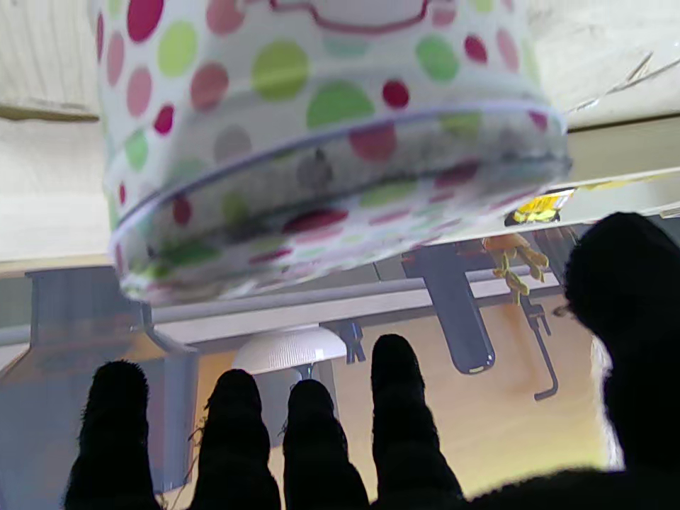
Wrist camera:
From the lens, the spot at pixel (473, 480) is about 0.536 m away.
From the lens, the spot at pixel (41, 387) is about 0.365 m away.
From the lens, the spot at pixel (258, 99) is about 0.066 m away.
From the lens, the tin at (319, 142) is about 0.065 m away.
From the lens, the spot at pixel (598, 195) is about 0.427 m away.
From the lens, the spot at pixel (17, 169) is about 0.194 m away.
